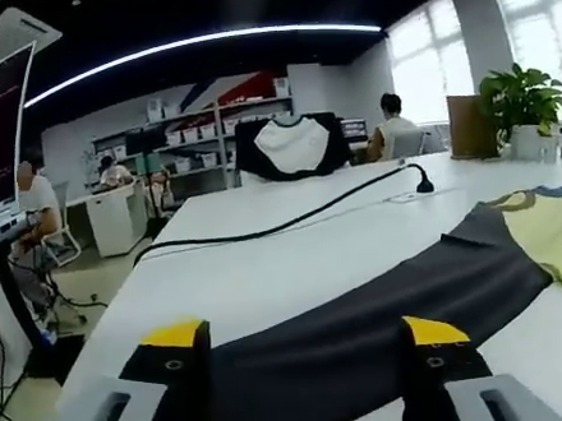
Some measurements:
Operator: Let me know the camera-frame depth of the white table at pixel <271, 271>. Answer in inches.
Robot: 11.2 in, roughly.
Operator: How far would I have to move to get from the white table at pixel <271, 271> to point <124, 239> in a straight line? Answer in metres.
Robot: approx 3.072 m
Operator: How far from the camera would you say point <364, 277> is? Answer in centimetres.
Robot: It's roughly 23.4 cm from the lens.
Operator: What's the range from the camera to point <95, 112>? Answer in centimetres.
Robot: Roughly 441.8 cm.
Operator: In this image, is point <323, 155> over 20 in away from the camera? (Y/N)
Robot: Y
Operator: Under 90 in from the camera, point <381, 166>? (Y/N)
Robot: Y
